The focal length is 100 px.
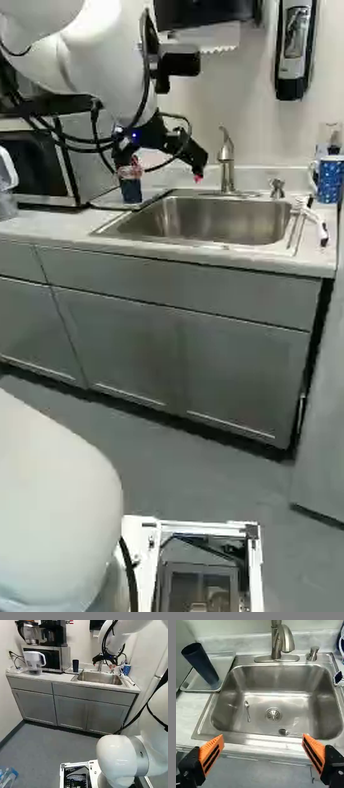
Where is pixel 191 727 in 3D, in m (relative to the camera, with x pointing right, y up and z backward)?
(-0.293, -0.101, -0.424)

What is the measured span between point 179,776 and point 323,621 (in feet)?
2.511

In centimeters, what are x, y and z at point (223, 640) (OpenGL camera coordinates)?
(-22.2, 37.8, -64.7)

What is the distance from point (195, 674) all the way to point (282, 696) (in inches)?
22.08

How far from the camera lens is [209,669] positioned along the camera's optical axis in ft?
1.628

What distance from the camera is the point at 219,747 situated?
162 millimetres

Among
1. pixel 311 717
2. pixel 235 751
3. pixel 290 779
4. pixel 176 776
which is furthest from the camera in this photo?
pixel 290 779

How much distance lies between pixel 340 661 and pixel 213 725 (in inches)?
27.75

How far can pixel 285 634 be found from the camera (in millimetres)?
347

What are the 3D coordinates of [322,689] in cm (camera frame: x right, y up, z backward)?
(33.2, 7.4, -53.7)

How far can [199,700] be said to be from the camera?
19.86 inches

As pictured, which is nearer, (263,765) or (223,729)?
(223,729)

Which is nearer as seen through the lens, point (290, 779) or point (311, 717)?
point (311, 717)

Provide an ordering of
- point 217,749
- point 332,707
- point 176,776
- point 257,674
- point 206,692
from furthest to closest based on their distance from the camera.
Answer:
point 257,674 → point 206,692 → point 332,707 → point 217,749 → point 176,776

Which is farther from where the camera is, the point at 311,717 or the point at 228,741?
the point at 311,717

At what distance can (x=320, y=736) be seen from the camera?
0.449 m

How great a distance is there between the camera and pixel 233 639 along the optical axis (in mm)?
632

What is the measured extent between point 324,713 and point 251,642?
1.861ft

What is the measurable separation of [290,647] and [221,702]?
38.8 centimetres

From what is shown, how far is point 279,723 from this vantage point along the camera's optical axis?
0.613 m

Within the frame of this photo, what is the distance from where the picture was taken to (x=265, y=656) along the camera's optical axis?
0.624 metres

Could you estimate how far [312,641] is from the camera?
1.905ft

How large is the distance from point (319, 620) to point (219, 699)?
0.637m
